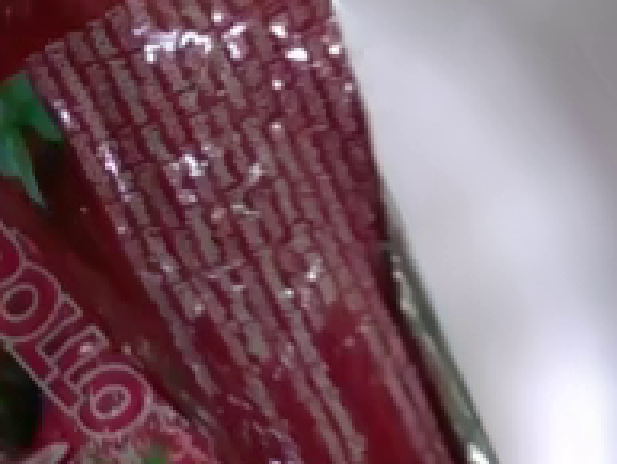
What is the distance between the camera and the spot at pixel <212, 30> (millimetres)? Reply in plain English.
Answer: The spot at pixel <212, 30> has a depth from the camera of 87 mm.
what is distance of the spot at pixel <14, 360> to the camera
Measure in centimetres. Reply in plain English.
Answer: The spot at pixel <14, 360> is at a depth of 9.0 cm.
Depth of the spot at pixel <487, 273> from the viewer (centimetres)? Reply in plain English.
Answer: The distance between the lens and the spot at pixel <487, 273> is 12.7 cm.
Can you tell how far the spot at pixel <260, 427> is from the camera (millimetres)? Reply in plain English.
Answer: The depth of the spot at pixel <260, 427> is 95 mm.
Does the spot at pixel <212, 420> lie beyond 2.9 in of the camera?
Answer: yes
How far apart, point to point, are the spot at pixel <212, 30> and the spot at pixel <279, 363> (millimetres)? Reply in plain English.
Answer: The spot at pixel <279, 363> lies at a distance from the spot at pixel <212, 30> of about 29 mm.
